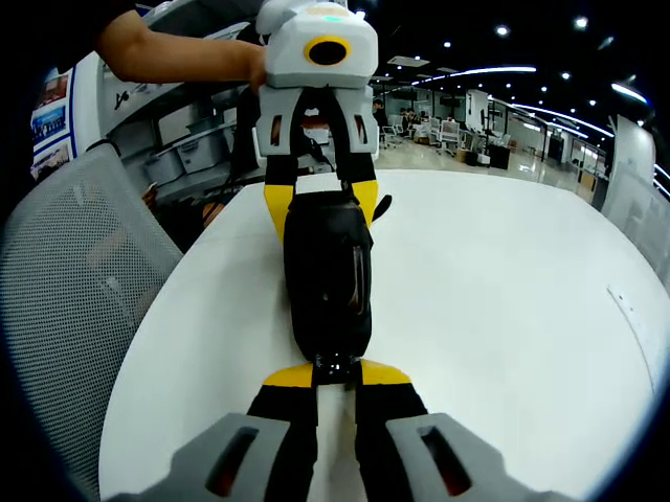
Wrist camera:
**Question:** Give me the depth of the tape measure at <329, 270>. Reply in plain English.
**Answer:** Looking through the camera, the tape measure at <329, 270> is about 10.2 centimeters away.

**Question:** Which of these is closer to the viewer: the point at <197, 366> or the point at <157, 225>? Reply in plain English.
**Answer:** Out of the point at <197, 366> and the point at <157, 225>, closest to the camera is the point at <197, 366>.

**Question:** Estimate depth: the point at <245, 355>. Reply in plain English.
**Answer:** From the lens, the point at <245, 355> is about 13.5 centimeters away.

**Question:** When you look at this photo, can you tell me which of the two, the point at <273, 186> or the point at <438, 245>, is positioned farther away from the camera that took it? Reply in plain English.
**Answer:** Of the point at <273, 186> and the point at <438, 245>, the more distant from the viewpoint is the point at <438, 245>.

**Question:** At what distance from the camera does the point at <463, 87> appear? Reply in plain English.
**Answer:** The range from the camera to the point at <463, 87> is 388.2 centimeters.

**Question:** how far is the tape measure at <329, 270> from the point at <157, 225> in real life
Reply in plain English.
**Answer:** The estimated distance from the tape measure at <329, 270> to the point at <157, 225> is 26.3 centimeters.

